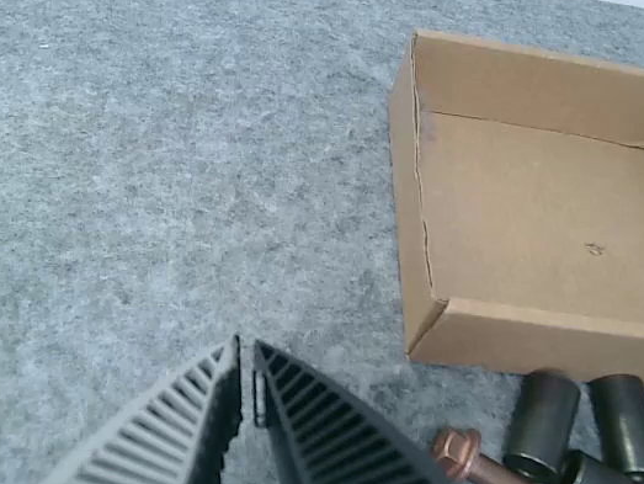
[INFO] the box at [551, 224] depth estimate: 273 mm
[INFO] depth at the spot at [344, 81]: 308 mm
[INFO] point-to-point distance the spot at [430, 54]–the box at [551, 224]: 102 mm
